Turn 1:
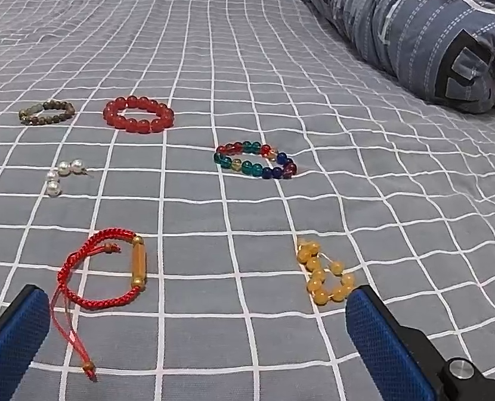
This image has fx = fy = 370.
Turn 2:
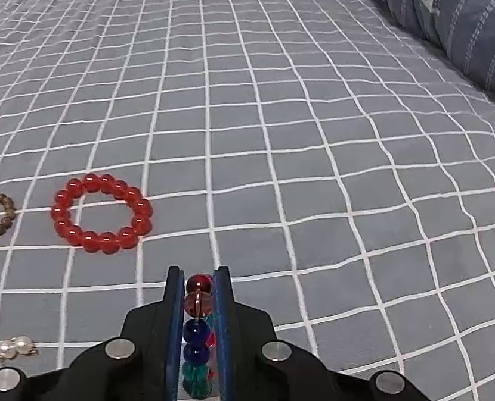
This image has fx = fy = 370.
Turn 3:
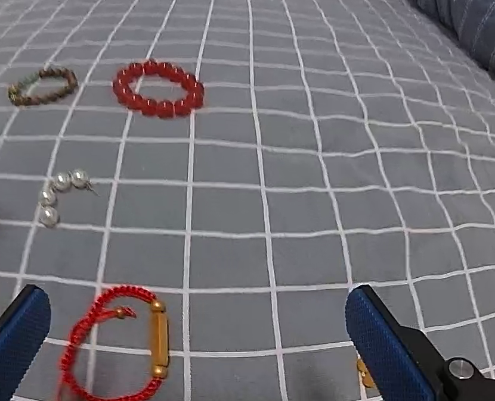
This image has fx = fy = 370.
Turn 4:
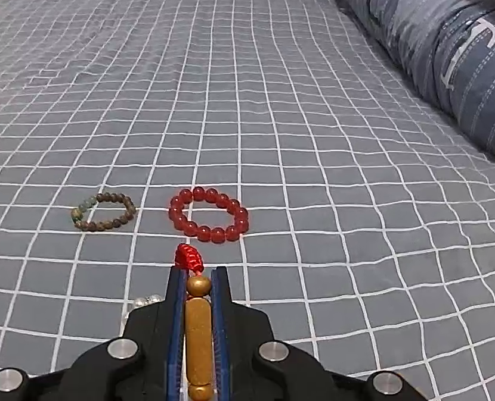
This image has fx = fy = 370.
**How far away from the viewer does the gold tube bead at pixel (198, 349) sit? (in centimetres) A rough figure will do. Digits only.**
10

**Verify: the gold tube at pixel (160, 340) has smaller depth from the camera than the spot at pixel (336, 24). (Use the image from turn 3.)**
yes

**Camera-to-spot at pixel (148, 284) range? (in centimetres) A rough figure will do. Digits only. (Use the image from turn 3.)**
20

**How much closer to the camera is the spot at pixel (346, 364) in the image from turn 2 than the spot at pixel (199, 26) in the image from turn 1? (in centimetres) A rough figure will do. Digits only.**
56

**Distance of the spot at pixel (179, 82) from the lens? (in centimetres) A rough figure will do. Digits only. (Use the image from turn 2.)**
38

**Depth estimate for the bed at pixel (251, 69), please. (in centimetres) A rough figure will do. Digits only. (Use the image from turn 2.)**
39

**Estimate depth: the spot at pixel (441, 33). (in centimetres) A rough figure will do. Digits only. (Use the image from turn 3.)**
50

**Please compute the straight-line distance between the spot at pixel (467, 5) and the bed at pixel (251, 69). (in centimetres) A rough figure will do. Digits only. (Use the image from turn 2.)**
28

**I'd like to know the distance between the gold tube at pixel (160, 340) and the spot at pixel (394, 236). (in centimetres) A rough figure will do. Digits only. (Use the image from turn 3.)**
17

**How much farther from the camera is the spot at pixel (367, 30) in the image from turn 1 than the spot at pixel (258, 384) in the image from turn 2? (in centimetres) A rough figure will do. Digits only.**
58

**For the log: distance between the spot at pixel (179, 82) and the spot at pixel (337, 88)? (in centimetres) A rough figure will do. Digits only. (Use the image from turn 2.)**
17

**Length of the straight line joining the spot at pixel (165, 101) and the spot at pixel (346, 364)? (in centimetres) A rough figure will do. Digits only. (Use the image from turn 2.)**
28

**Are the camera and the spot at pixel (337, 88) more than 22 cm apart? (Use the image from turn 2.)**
yes

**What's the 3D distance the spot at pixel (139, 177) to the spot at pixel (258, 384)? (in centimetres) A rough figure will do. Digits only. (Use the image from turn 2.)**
23

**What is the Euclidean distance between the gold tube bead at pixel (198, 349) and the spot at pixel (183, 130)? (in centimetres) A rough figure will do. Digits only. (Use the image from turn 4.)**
41

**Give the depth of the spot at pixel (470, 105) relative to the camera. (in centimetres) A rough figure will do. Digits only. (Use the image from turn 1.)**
52

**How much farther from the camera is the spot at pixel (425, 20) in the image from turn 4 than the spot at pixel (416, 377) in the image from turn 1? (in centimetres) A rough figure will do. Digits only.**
50

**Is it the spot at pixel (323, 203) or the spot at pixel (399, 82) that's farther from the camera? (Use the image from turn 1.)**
spot at pixel (399, 82)

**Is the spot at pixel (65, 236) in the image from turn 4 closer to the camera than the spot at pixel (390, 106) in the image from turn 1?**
yes

